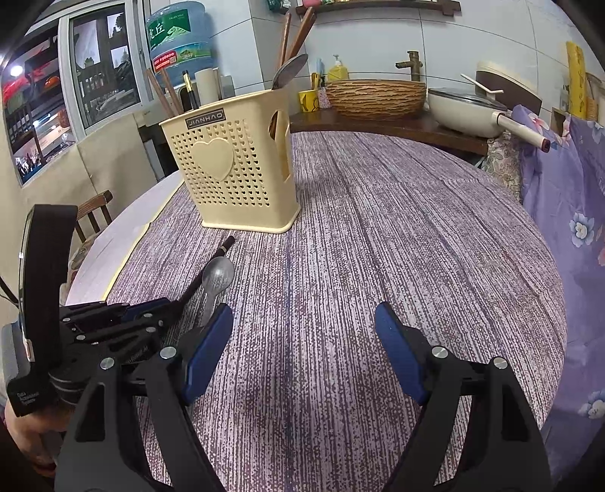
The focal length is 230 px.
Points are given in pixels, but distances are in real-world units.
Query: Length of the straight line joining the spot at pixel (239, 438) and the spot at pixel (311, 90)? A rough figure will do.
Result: 47 inches.
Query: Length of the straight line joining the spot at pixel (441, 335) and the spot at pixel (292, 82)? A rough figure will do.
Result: 44 inches.
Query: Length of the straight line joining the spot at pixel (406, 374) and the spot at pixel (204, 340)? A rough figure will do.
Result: 3 inches.
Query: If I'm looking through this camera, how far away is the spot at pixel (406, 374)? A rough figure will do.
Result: 3 inches.
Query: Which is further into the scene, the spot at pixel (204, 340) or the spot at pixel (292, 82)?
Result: The spot at pixel (292, 82).
